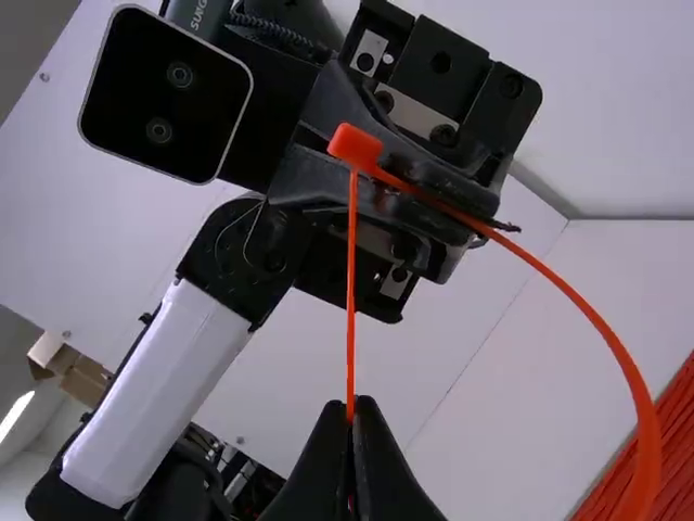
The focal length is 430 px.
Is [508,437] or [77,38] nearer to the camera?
[508,437]

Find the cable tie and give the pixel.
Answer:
[349, 271]

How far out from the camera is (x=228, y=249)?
0.763ft

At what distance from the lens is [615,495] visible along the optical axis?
0.449 meters

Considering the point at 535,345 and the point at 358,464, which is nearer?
the point at 358,464

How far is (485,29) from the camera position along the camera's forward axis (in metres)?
0.568

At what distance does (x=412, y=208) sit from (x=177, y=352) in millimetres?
233

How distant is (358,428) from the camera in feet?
0.250

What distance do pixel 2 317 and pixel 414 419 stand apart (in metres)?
3.004

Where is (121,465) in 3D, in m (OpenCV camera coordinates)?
(-0.152, 0.134, 0.283)

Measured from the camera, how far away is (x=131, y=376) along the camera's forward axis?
273mm

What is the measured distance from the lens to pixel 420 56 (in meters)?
0.137

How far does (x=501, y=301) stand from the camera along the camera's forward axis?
872mm

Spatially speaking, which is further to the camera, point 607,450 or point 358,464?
point 607,450

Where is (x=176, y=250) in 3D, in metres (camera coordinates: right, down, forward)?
(-0.328, -0.029, 0.807)

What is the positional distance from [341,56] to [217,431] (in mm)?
853

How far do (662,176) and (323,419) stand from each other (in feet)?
2.284

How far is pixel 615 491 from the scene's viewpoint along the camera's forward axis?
451 millimetres
